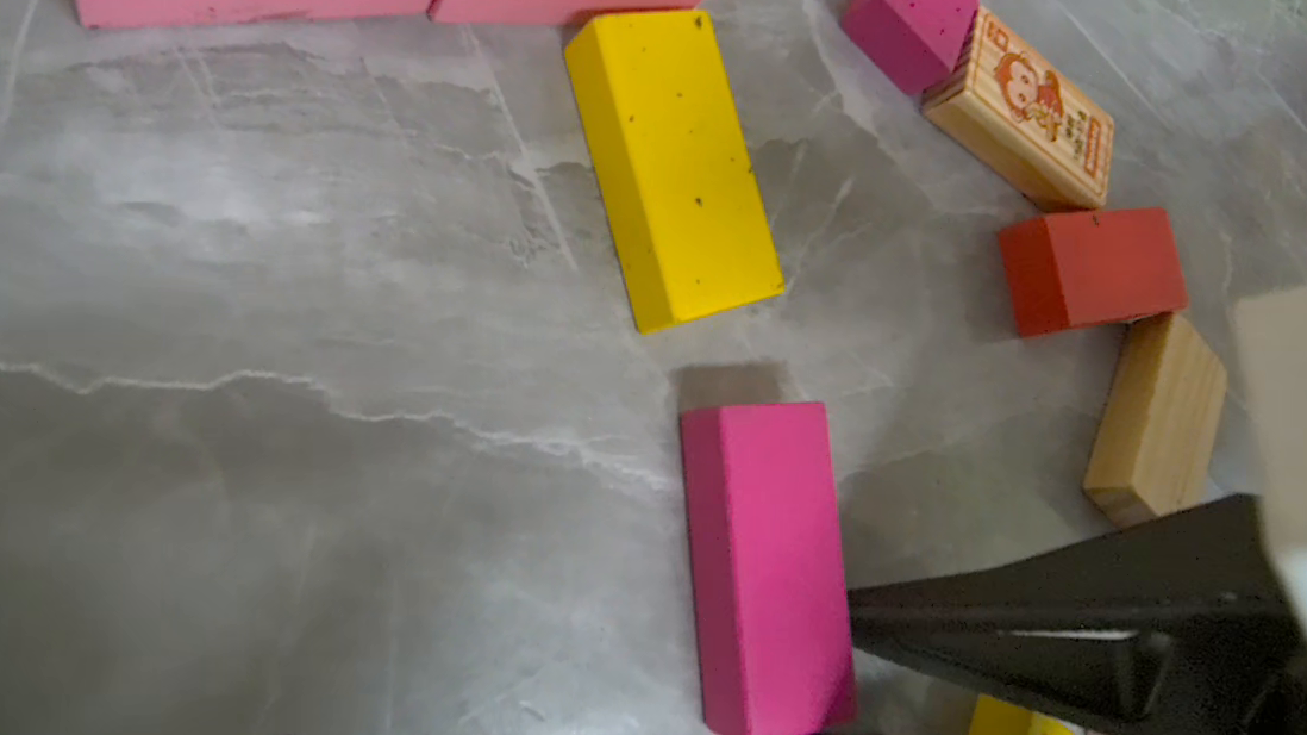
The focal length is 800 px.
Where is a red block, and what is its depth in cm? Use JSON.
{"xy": [1092, 265], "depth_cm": 22.2}
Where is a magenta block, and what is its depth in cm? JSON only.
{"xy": [758, 453], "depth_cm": 16.1}
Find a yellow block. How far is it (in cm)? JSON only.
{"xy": [694, 244], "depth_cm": 16.2}
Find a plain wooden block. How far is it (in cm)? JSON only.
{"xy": [1163, 413], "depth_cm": 22.7}
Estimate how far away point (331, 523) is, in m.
0.14
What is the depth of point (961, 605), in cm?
15.5
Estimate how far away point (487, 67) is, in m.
0.17
